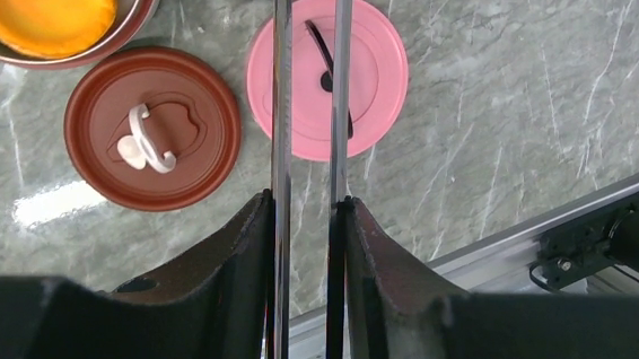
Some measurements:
Prompt: How much jaw opening does the red lid at (190, 123) require? Give it in meters.
Response: 0.113 metres.

Prompt: Depth of the pink lid at (378, 59) from the viewer? Give it in meters.
Response: 0.328 metres.

